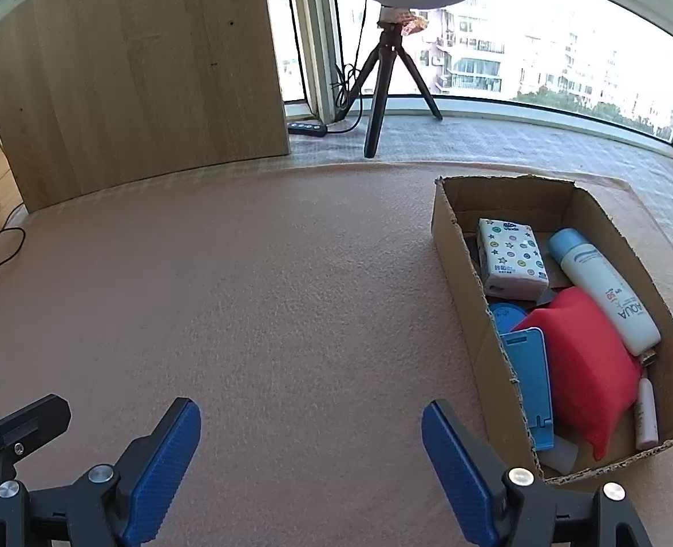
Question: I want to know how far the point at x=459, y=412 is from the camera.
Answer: 0.220 metres.

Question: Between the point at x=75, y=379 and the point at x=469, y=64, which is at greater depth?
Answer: The point at x=469, y=64.

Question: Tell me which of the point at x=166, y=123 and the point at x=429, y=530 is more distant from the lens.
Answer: The point at x=166, y=123.

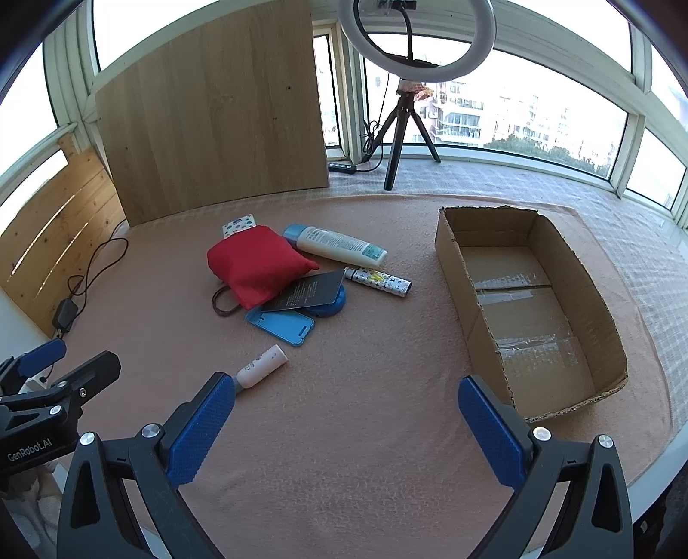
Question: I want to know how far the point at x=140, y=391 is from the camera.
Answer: 0.246 metres.

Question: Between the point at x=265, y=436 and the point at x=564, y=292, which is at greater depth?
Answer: The point at x=564, y=292.

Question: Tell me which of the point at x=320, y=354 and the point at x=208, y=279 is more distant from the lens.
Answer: The point at x=208, y=279.

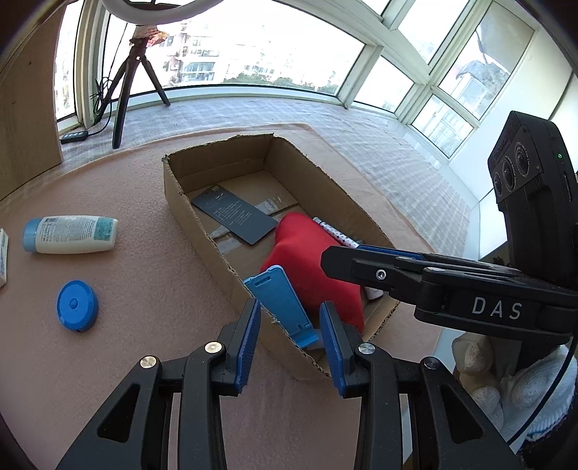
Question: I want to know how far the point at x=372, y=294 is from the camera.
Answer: 0.244 metres.

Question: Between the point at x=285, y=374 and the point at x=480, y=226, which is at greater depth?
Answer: The point at x=480, y=226.

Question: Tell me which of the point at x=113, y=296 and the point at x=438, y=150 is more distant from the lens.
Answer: The point at x=438, y=150.

